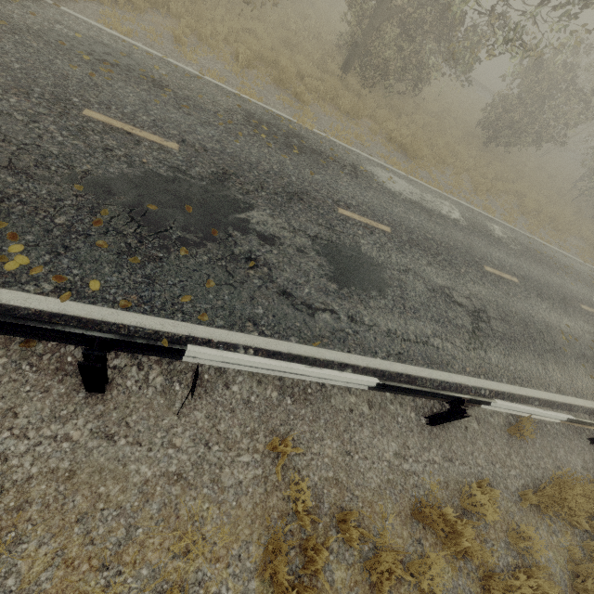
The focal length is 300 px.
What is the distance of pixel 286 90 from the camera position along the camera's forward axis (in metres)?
9.85

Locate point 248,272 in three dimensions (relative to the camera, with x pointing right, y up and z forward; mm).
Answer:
(-796, 402, 4852)

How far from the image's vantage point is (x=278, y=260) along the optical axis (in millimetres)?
5273

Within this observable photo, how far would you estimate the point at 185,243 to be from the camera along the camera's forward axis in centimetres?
460

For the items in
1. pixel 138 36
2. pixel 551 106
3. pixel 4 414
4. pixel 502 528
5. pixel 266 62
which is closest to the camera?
pixel 4 414

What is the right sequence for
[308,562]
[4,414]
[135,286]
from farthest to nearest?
[135,286] > [308,562] > [4,414]

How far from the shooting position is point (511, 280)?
9.02 m

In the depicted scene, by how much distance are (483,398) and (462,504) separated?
5.31ft

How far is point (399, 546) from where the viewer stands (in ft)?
12.4

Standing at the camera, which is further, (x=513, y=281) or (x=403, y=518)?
(x=513, y=281)

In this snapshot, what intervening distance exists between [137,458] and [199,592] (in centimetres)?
137

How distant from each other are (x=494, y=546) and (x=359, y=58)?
55.0ft

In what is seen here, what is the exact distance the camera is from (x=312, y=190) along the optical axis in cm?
686

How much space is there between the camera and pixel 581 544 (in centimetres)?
517

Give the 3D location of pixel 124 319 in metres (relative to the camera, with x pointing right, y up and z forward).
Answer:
(-2.14, -0.28, 3.70)

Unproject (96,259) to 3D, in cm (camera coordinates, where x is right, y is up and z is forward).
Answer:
(-262, 49, 390)

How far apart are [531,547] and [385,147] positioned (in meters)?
11.6

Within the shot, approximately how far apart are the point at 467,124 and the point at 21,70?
823 inches

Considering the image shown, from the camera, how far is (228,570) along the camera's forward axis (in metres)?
3.01

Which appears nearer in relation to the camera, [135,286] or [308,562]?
[308,562]

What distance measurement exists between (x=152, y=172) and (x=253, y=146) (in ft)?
8.73

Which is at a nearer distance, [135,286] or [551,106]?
[135,286]

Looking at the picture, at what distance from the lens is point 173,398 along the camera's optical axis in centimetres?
361
